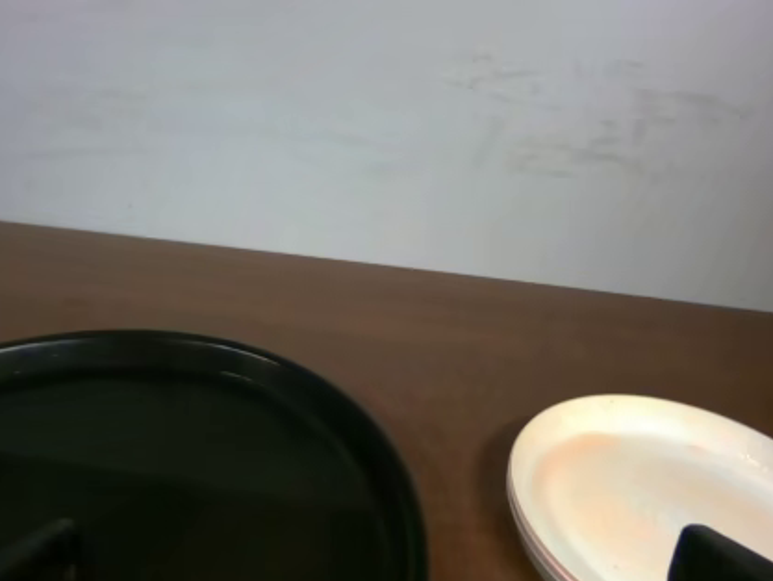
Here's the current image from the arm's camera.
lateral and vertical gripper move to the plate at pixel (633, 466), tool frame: 16 centimeters to the right, 16 centimeters down
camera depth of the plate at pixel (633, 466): 37 centimeters
